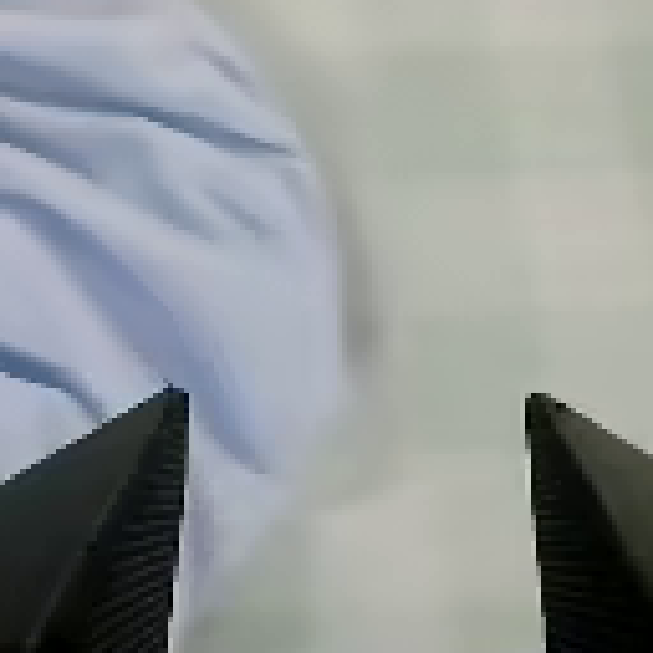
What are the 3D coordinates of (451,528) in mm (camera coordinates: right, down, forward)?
(35, 57, 350)

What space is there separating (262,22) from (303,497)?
138mm

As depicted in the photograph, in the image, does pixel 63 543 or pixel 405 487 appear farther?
pixel 405 487

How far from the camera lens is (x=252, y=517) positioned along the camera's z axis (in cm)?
34.5

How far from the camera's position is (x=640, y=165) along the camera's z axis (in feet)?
1.196

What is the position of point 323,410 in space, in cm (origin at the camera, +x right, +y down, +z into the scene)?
(-0.1, 2.3, 34.3)

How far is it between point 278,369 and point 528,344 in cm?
7.3

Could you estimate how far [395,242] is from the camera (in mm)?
356

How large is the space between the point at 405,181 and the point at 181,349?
82 mm

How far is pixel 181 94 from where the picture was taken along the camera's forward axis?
0.344 m

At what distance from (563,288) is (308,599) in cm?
11.5

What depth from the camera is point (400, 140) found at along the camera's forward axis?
0.358m

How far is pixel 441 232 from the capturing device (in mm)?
357

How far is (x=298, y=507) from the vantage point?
13.63 inches

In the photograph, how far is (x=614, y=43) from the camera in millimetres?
367

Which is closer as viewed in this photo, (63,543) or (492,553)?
(63,543)

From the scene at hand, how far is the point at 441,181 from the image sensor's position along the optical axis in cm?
35.9

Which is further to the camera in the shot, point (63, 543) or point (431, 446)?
point (431, 446)

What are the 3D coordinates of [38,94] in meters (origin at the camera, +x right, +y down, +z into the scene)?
(-0.081, -0.065, 0.343)

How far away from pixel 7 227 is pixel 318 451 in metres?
0.105

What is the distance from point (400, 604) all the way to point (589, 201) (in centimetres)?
12.9
